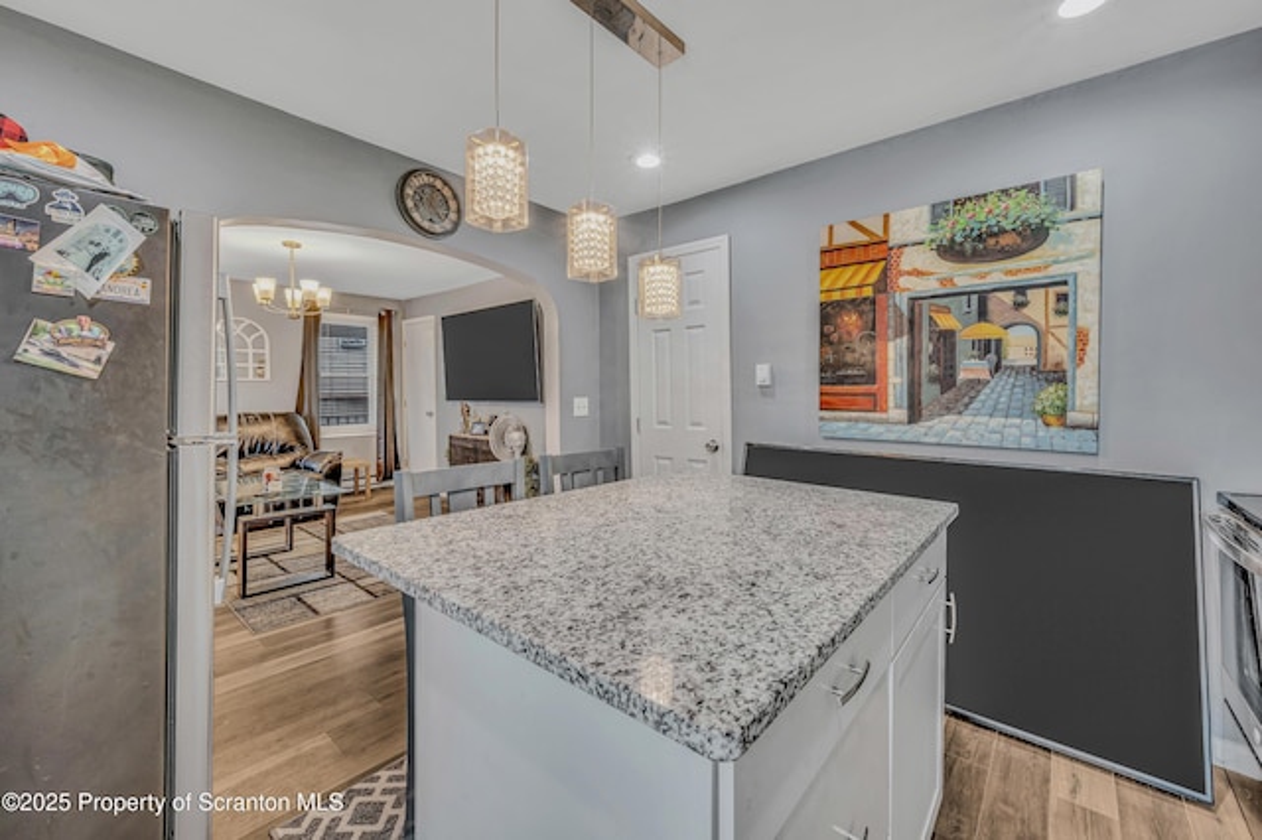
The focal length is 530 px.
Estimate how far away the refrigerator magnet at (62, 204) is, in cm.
115.3
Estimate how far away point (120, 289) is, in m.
1.231
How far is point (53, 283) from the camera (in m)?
1.132
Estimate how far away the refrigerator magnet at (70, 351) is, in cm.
115.1
